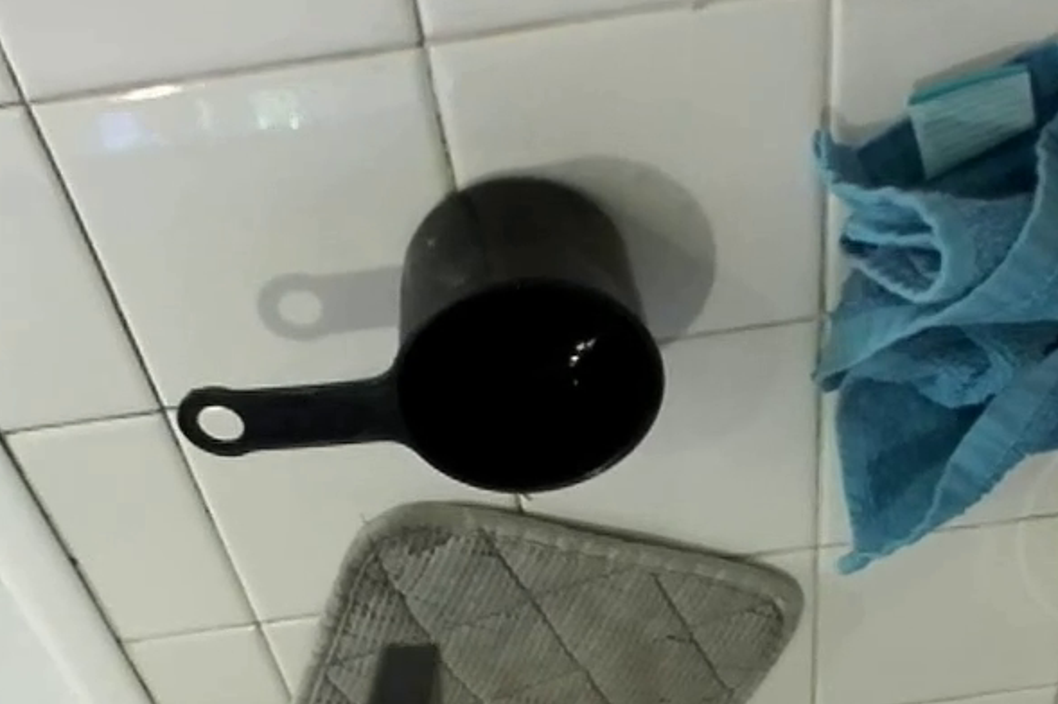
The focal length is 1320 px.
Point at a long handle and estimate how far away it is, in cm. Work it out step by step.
Location: (327, 412)
Endpoints: (178, 424), (397, 410)
Apparent size = sqrt((397 - 178)^2 + (424 - 410)^2) = 219 px
Real size: about 6.4 cm
Depth = focal length * real size / apparent size = 1320 * 6.4 / 219 = 38.6 cm
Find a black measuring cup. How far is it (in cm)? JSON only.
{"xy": [520, 388], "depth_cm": 38.8}
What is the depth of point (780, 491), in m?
0.489
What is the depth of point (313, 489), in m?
0.471
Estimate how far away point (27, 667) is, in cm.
68.4
